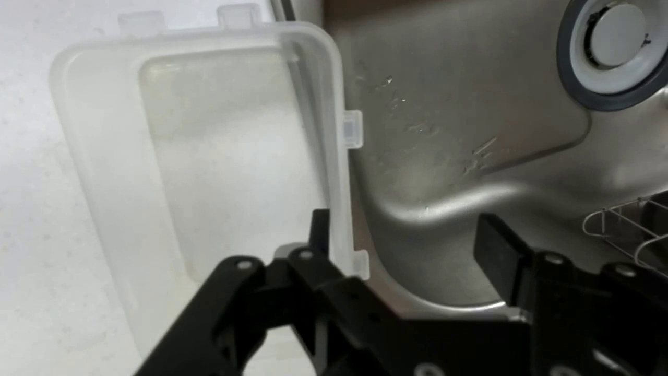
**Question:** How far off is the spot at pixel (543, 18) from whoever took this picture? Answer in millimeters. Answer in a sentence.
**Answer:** The spot at pixel (543, 18) appears at a camera distance of 446 millimeters.

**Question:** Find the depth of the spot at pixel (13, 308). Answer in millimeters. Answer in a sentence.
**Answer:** Seen from the camera, the spot at pixel (13, 308) lies at a depth of 273 millimeters.

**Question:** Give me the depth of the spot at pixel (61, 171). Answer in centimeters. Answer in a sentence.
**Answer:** Relative to the camera, the spot at pixel (61, 171) sits at a depth of 25.0 centimeters.

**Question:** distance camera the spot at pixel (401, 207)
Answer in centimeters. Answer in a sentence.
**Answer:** The camera sees the spot at pixel (401, 207) at a depth of 49.2 centimeters.

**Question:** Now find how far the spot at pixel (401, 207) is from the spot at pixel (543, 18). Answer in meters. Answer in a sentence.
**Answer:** The straight-line distance between the spot at pixel (543, 18) and the spot at pixel (401, 207) is 0.276 meters.

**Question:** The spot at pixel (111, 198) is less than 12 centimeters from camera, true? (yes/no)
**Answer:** No

